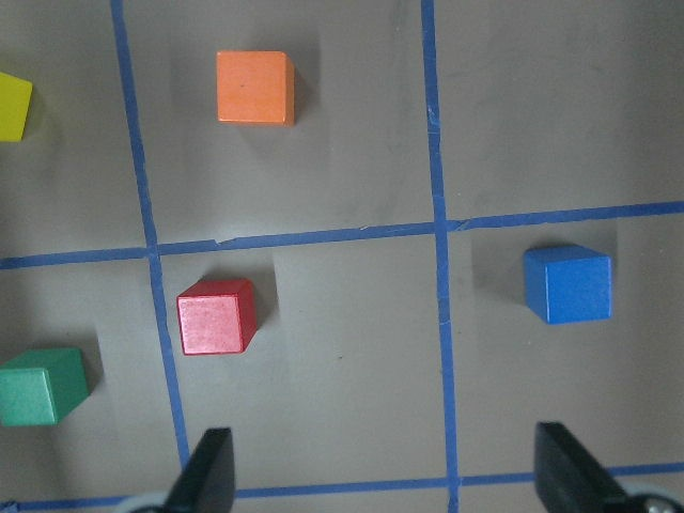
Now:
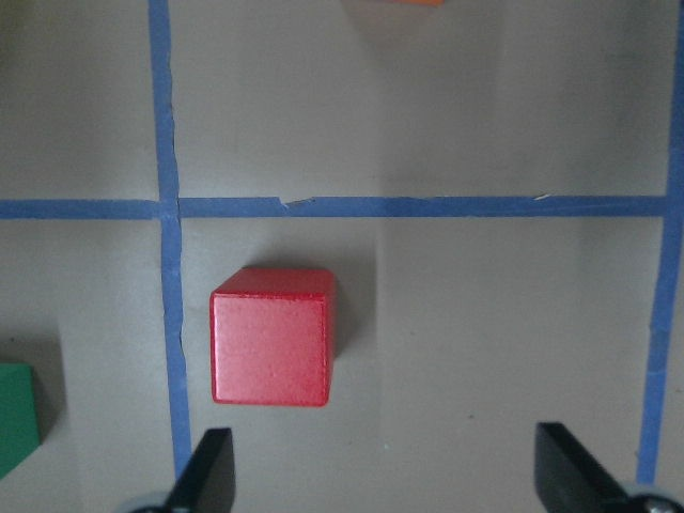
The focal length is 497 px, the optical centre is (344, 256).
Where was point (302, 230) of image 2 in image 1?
[230, 257]
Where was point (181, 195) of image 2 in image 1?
[158, 242]
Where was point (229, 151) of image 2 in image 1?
[183, 215]
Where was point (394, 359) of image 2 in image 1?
[292, 327]
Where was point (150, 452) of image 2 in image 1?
[154, 394]
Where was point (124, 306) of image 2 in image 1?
[132, 309]
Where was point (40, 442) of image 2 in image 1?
[89, 394]
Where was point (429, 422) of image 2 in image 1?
[316, 363]
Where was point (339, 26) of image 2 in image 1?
[238, 142]
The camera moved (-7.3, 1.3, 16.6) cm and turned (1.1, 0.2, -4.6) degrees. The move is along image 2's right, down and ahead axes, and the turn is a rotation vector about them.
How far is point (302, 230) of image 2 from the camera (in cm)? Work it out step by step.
Match in image 1: (230, 257)
Lens distortion: small
Without the rotation = (230, 257) rotated by (-1.1, -0.2, 4.6) degrees = (228, 257)
Shift in x = 228 - 302 = -74 px
Pixels from centre = 228 - 344 = -116 px
Depth = (focal length * move right - pixels from centre * move ahead) / shift = (497 * (-7.3) - (-116) * 16.6) / (-74) = (-3628.1 - (-1925.6)) / (-74) = -1702.5 / (-74) = 23.0 cm
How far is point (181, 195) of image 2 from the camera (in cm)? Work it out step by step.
Match in image 1: (158, 242)
Lens distortion: small
Without the rotation = (158, 242) rotated by (-1.1, -0.2, 4.6) degrees = (157, 237)
Shift in y = 237 - 195 = 42 px
Pixels from centre = 237 - 256 = -19 px
Depth = (focal length * move down - pixels from centre * move ahead) / shift = (497 * 1.3 - (-19) * 16.6) / 42 = (646.1 - (-315.4)) / 42 = 961.5 / 42 = 22.9 cm
